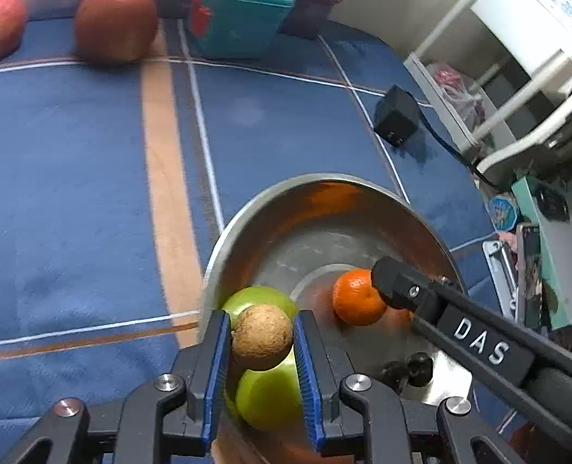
Prompt: closer to camera: the point at (290, 42) or the point at (15, 251)?
Response: point at (15, 251)

Prompt: Not the pixel distance, the real one: how far is the point at (277, 22) from the point at (85, 339)? (Unit: m) Digits only.
Response: 0.308

Prompt: please estimate depth for the point at (25, 333)
(Unit: m) Digits only.
Response: 0.135

Prompt: Estimate the distance that separates the point at (474, 88) and the point at (25, 333). (Unit: m) Digits only.
Response: 0.940

Prompt: What depth would a depth sensor at the camera report for the point at (474, 88)? (Unit: m) Digits only.
Response: 0.694

Prompt: Could you check which is nearer to the camera, the point at (277, 22) or the point at (85, 339)?
Response: point at (85, 339)

